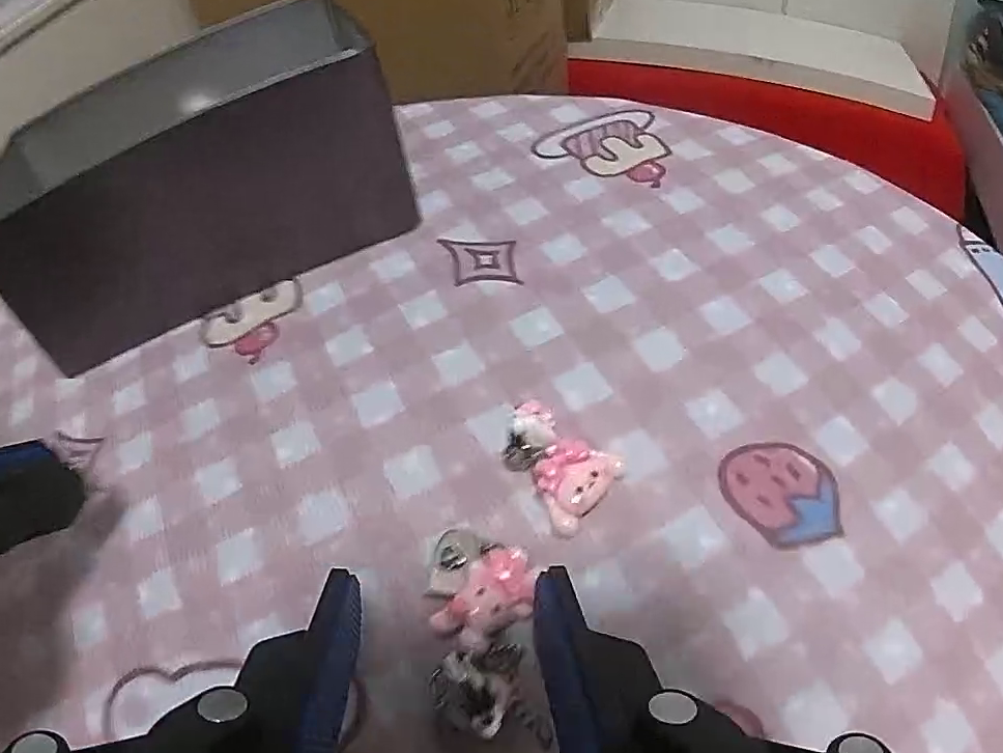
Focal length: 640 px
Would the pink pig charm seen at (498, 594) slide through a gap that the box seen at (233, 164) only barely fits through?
yes
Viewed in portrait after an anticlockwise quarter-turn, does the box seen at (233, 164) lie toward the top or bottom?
bottom
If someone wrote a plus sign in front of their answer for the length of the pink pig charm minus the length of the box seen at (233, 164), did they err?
yes
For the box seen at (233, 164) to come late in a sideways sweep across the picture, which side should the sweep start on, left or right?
right
